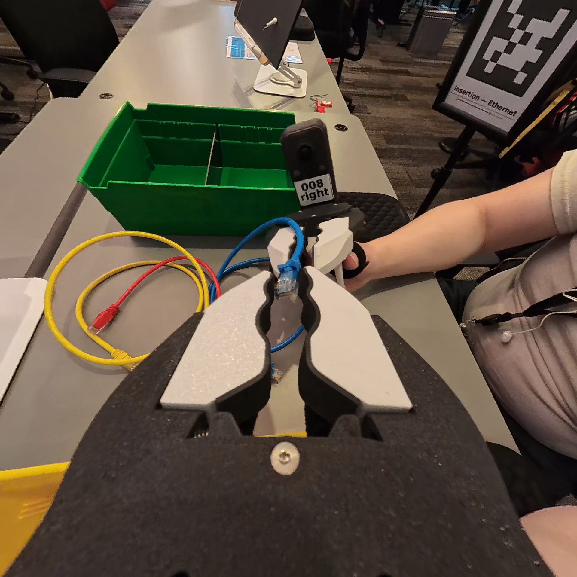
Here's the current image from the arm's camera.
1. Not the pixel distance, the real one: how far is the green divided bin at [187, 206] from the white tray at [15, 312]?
9.6 inches
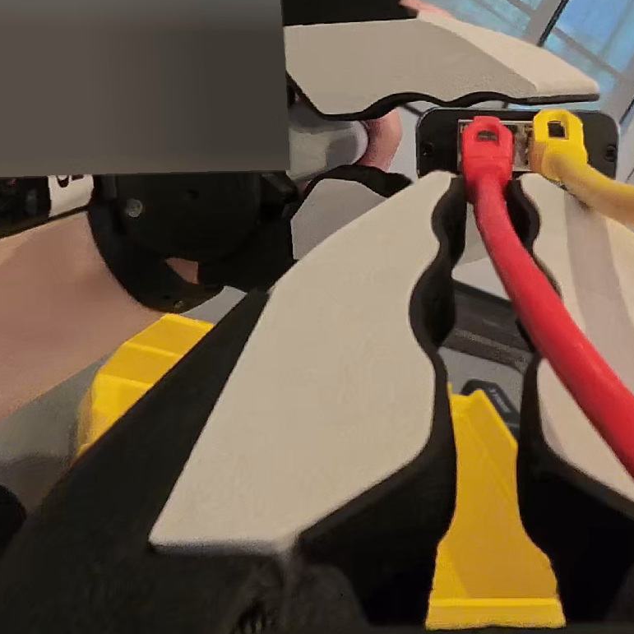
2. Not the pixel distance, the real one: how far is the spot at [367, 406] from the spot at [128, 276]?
9.1 inches
